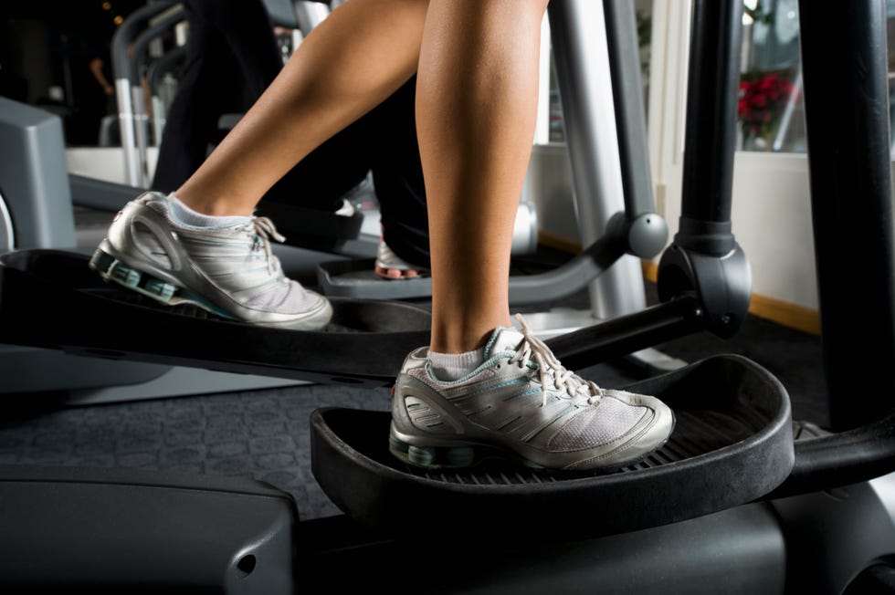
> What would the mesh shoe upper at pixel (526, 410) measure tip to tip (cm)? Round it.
24 centimeters
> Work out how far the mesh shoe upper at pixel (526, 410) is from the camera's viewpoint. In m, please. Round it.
0.86 meters
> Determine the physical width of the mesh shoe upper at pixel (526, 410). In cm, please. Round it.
10 centimeters
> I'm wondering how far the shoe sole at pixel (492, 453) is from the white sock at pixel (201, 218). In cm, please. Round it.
41 centimeters
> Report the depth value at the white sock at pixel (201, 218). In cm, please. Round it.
106 centimeters
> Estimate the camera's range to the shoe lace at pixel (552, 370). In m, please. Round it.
0.88 meters
